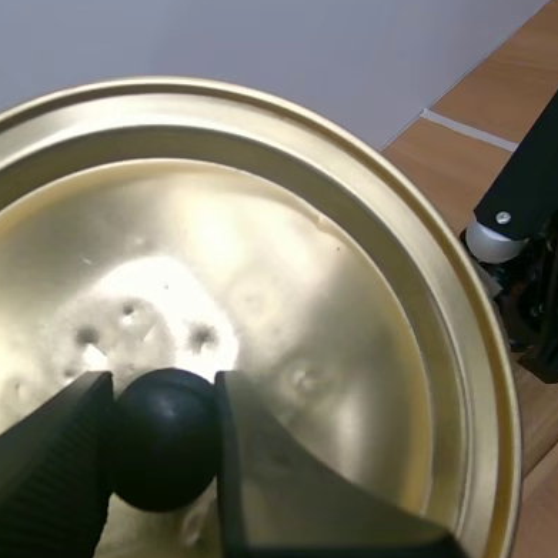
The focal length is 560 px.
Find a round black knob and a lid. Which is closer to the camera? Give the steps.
Round black knob: at (164, 430), depth ≈ 11.5 cm
Lid: at (130, 227), depth ≈ 14.6 cm
Compare the depths: 11.5 < 14.6
Answer: round black knob
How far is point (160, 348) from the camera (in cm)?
14.0
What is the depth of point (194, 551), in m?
0.13
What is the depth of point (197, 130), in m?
0.14
